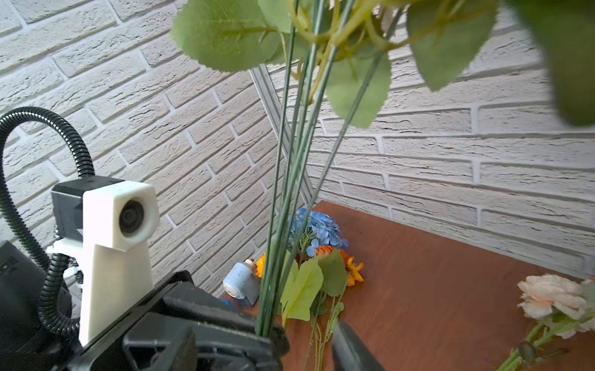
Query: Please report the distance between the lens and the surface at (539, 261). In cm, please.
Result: 48.5 cm
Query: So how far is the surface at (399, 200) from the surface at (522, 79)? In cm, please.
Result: 31.3 cm
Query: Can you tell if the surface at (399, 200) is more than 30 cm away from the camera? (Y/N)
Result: Y
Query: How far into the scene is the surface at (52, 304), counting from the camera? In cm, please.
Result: 13.8 cm
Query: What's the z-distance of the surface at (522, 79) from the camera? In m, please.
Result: 0.375 m
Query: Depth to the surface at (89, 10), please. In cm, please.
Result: 45.4 cm
